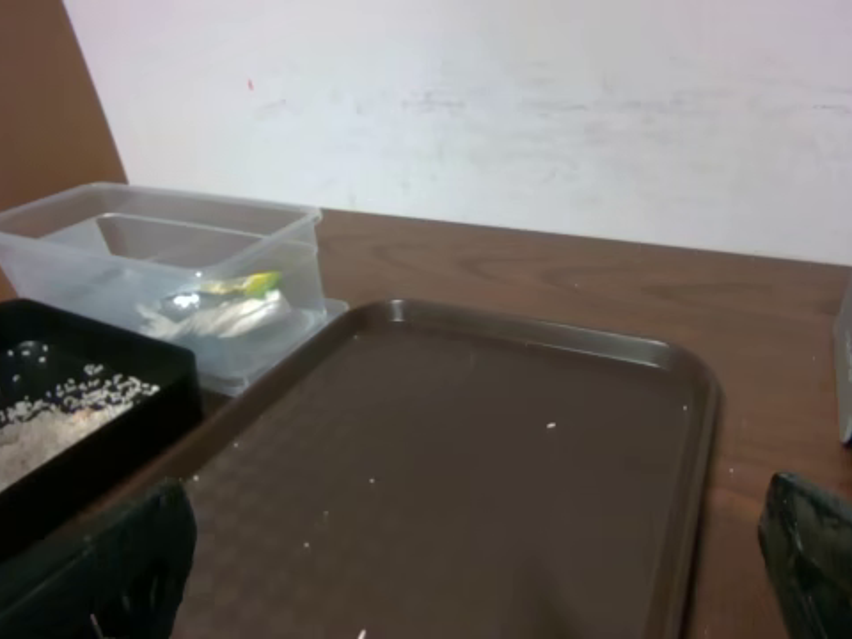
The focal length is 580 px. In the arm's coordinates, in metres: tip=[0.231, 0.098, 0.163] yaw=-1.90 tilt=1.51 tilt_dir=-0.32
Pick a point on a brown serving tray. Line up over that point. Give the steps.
Brown serving tray: pixel (444, 485)
Spot straight below the gripper: below the picture
Offset right in the picture: about -0.031 m
Offset up in the picture: about 0.180 m
Picture right, in the arm's axes = (cos(yaw), sin(yaw)) = (cos(-1.90), sin(-1.90)) = (-0.323, -0.946)
Picture up, in the arm's axes = (-sin(yaw), cos(yaw)) = (0.946, -0.323)
Move = offset right * picture right + offset up * picture up = -0.031 * (-0.323, -0.946) + 0.180 * (0.946, -0.323) = (0.180, -0.029) m
Target = tip + move = (0.231, 0.098) + (0.180, -0.029) = (0.411, 0.069) m
Distance to move = sqrt(0.180^2 + (-0.029)^2) = 0.182 m
Lined up already (within 0.02 m)? 0.182 >= 0.02, so no
